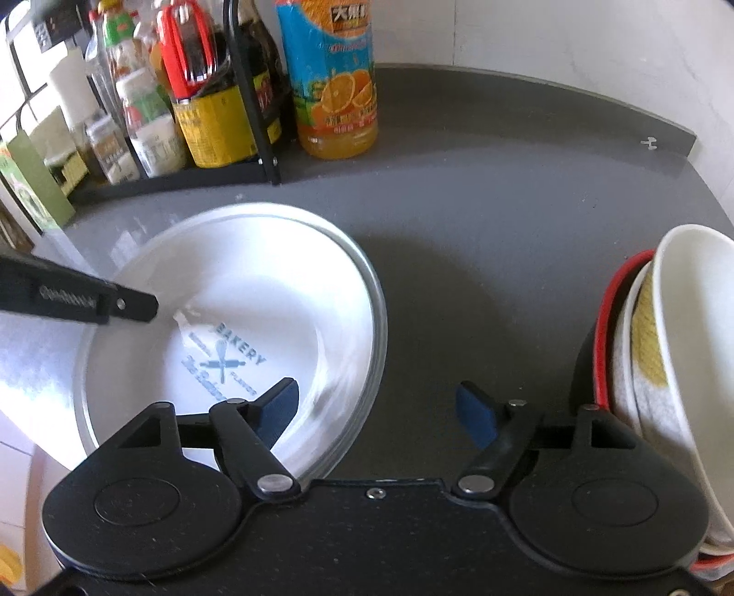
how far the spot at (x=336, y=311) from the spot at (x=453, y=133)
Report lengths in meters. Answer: The distance is about 0.287 meters.
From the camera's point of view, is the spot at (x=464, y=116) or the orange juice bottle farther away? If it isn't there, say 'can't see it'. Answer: The spot at (x=464, y=116) is further away.
